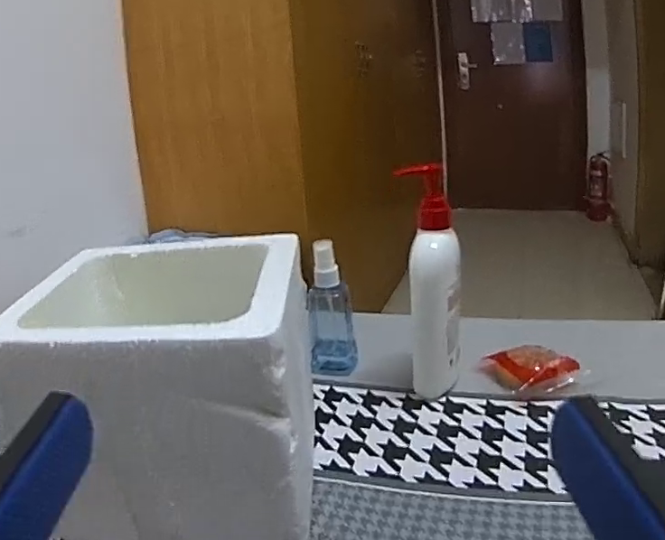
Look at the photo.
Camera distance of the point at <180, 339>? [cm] 26.1 centimeters
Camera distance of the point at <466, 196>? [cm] 395.8 centimeters
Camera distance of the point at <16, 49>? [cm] 120.3 centimeters
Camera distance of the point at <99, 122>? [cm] 154.5 centimeters
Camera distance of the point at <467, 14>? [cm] 350.1 centimeters
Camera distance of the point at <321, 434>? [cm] 44.3 centimeters
